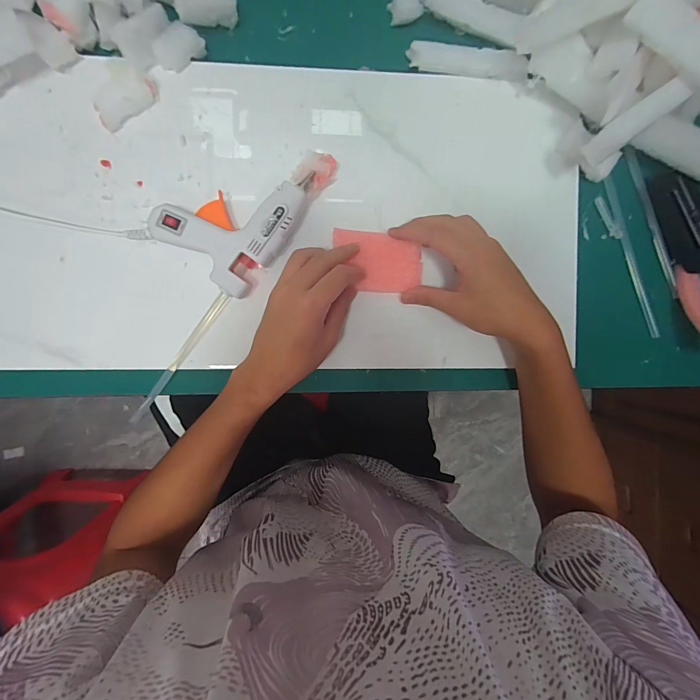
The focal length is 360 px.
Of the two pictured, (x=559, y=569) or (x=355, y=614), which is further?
(x=559, y=569)

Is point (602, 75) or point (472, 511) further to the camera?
point (472, 511)

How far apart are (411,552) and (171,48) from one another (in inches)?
19.14

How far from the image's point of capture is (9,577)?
707 mm

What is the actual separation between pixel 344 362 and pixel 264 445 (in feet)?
0.85

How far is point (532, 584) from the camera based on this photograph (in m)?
0.24

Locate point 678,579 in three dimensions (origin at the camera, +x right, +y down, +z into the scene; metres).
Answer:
(0.820, 0.572, 0.885)

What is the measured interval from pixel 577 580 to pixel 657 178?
0.41 meters

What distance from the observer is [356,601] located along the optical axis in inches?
9.23

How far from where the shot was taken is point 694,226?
0.38 meters

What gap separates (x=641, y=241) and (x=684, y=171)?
0.234ft

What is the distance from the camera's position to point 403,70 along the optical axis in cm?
35.9

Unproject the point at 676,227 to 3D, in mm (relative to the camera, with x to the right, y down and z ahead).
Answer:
(352, -132, 383)

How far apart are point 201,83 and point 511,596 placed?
19.82 inches

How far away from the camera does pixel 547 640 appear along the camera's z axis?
7.94 inches

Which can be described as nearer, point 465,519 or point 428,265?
point 428,265

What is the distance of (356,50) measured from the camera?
0.37 metres

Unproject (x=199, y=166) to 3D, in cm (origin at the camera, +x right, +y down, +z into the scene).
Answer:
(-14.8, -18.0, 34.8)

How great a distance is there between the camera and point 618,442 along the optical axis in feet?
3.53

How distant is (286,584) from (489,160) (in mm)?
429

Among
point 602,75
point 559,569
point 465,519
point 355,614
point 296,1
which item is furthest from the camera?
point 465,519

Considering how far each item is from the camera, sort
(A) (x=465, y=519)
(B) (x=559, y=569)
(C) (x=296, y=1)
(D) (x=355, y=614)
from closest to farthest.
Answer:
1. (D) (x=355, y=614)
2. (B) (x=559, y=569)
3. (C) (x=296, y=1)
4. (A) (x=465, y=519)

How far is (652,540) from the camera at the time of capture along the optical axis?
3.146 feet
